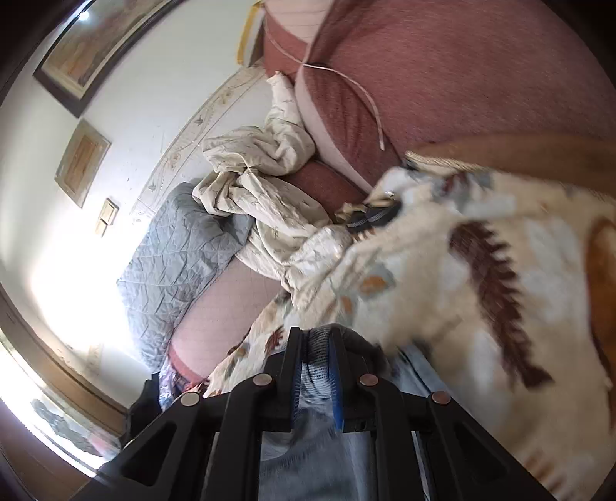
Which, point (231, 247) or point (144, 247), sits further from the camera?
point (144, 247)

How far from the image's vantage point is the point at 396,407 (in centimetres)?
6.3

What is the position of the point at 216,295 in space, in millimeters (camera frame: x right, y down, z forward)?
(-262, 65, 610)

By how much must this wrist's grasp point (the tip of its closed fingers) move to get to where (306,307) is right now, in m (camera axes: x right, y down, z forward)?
(-0.013, 0.030, 0.317)

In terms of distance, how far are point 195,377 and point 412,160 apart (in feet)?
2.825

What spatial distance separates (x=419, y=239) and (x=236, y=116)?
762 mm

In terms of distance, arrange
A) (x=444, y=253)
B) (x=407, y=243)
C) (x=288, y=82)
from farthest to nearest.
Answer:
(x=288, y=82) > (x=407, y=243) > (x=444, y=253)

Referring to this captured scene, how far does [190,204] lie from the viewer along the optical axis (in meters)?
0.600

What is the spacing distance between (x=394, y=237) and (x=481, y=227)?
143mm

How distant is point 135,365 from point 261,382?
4.488 ft

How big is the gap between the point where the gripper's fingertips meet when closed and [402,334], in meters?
0.147

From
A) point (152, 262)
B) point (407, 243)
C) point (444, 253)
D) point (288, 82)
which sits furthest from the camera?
point (152, 262)

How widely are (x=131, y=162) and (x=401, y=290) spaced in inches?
39.55

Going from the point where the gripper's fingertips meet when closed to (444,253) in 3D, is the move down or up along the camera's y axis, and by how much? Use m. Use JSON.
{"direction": "up", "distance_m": 0.059}

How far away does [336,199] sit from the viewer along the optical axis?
21.80 inches

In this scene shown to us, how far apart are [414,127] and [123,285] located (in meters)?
1.046

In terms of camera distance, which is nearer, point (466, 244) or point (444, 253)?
point (466, 244)

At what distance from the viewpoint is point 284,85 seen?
50.9 cm

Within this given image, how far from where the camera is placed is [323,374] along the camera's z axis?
0.369ft

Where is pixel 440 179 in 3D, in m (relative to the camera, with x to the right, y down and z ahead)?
(0.198, -0.143, 0.308)

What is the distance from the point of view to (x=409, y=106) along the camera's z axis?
0.349m

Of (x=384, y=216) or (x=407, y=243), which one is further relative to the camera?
(x=384, y=216)

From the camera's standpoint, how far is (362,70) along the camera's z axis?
13.77 inches

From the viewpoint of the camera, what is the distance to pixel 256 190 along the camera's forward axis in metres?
0.497

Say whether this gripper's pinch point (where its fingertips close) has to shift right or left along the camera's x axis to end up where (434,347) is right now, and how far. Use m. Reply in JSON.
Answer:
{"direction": "right", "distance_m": 0.113}

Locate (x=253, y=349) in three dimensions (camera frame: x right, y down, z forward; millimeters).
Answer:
(-139, 182, 526)

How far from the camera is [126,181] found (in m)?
0.671
